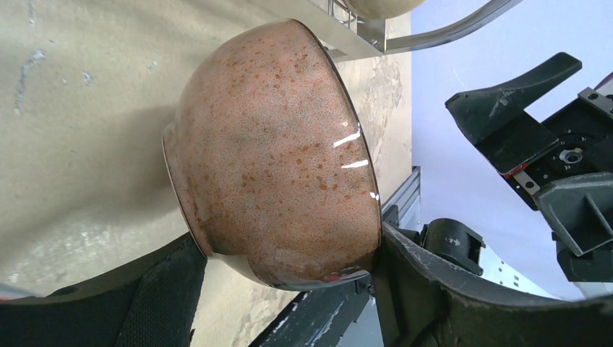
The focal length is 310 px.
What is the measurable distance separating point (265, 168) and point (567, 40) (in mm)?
673

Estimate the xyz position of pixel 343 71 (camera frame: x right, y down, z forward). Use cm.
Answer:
(4.0, -13.2, 39.1)

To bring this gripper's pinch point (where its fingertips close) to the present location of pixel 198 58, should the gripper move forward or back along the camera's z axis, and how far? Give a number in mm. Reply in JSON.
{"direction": "forward", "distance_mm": 61}

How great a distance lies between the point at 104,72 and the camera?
0.528 feet

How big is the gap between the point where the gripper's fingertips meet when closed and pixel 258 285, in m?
0.156

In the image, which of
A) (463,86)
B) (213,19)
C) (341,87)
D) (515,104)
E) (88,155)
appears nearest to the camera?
(341,87)

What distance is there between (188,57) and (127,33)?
1.54 inches

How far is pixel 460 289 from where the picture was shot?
2.80 inches

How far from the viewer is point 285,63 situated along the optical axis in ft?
0.330

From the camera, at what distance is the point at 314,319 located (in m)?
0.362

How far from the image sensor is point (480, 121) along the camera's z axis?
10.22 inches

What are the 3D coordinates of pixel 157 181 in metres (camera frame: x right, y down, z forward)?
(-0.095, 0.003, 0.190)

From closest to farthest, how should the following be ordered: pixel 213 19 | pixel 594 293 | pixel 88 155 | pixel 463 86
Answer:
pixel 88 155
pixel 213 19
pixel 594 293
pixel 463 86

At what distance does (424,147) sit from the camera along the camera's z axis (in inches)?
28.16

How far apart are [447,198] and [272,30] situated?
0.716 meters

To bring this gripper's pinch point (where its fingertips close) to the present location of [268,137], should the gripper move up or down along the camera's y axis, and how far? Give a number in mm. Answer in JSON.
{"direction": "up", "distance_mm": 37}

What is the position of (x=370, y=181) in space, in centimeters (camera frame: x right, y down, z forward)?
(1.9, 0.1, 10.1)

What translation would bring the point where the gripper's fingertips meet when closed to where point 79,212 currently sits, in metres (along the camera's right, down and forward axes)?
(-0.110, -0.006, 0.008)

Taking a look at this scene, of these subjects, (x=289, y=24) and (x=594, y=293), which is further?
(x=594, y=293)

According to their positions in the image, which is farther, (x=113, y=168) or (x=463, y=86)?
(x=463, y=86)

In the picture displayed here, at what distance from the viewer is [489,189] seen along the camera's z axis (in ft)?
2.216

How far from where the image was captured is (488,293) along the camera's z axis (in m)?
0.066

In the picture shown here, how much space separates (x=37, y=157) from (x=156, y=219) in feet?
0.228

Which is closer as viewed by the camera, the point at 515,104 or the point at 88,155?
the point at 88,155

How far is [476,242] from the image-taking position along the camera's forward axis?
1.467 ft

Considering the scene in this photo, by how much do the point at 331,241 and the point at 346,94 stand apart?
4.9 cm

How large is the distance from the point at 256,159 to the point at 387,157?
495 millimetres
